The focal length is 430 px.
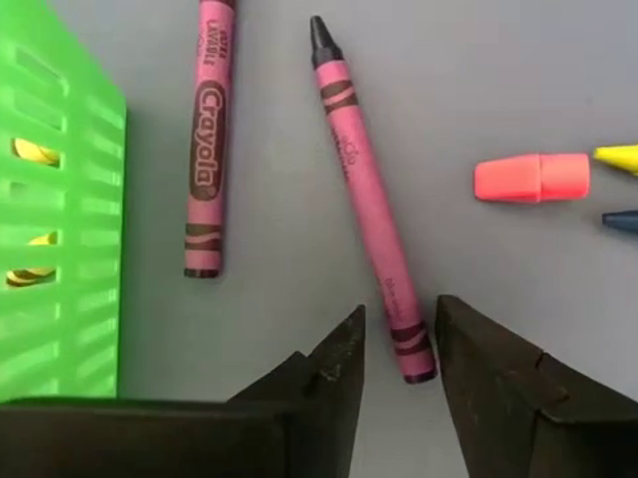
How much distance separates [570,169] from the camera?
0.089 m

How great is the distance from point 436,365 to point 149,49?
10.6 cm

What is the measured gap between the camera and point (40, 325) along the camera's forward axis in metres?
0.076

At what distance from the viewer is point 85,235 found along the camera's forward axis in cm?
9.1

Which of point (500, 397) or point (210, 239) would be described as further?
point (210, 239)

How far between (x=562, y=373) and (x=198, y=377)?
0.084 meters

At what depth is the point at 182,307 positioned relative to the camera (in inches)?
4.37

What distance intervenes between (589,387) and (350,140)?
0.221 ft

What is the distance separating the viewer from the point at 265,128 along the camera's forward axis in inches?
4.25

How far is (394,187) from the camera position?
0.104 meters

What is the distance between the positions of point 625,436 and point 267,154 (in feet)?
0.296

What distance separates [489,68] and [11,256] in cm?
10.3

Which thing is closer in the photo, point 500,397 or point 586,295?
point 500,397

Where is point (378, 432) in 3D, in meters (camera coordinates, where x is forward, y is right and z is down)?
(0.105, 0.015, 0.048)

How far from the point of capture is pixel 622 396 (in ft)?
0.189

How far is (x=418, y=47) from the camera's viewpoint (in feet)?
0.337

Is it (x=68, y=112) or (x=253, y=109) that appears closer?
(x=68, y=112)

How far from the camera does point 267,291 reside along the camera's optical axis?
10.8cm

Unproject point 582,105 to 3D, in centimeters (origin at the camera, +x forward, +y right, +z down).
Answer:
(9.8, 6.3, -3.2)

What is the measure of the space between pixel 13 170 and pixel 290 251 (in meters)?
0.057

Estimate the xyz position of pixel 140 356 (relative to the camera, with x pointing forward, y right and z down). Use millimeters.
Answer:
(113, -45, 30)
